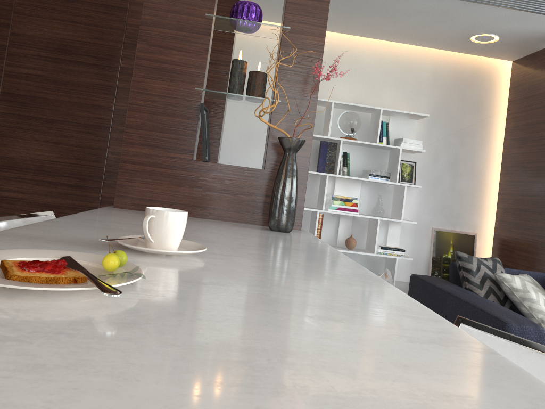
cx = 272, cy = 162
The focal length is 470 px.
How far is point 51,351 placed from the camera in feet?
1.30

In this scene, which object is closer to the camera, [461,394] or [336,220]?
[461,394]

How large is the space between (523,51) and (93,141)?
13.5 feet

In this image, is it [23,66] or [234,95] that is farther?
[23,66]

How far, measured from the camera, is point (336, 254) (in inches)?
49.6

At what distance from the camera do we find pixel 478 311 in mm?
2096

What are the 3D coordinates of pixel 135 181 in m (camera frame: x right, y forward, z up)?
(-0.52, 1.79, -0.07)

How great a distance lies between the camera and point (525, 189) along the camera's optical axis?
4.49 meters

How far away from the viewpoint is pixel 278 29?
73.7 inches

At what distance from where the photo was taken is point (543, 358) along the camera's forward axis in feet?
2.62

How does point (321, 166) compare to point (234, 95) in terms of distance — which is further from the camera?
point (321, 166)

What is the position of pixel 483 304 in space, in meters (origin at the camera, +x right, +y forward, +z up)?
(0.97, 2.15, -0.65)

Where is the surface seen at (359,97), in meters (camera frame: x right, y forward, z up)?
(0.91, 4.94, 0.69)

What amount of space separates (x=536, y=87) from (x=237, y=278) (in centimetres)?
465

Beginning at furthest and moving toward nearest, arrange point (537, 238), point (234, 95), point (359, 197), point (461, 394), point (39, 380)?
point (359, 197)
point (537, 238)
point (234, 95)
point (461, 394)
point (39, 380)

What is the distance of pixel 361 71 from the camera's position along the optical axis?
495 centimetres

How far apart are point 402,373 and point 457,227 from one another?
16.2 feet

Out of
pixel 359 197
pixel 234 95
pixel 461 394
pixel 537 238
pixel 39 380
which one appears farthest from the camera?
pixel 359 197

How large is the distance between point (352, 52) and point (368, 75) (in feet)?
0.96

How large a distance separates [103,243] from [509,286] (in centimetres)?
227

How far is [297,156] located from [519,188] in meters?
3.59

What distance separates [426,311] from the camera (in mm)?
726

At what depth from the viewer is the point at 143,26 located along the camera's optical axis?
1817 millimetres
